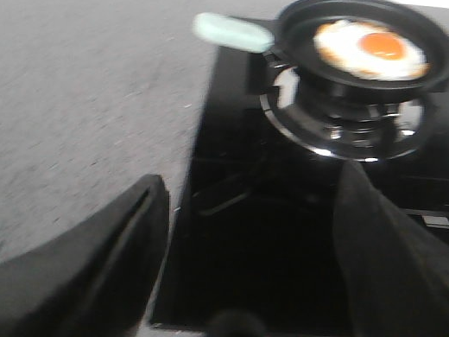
Give the pixel coordinates of a fried egg.
<372, 49>
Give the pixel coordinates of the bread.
Not in frame.
Find the pale green handle. Give the pixel, then the depth in cm.
<230, 31>, 32.3 cm
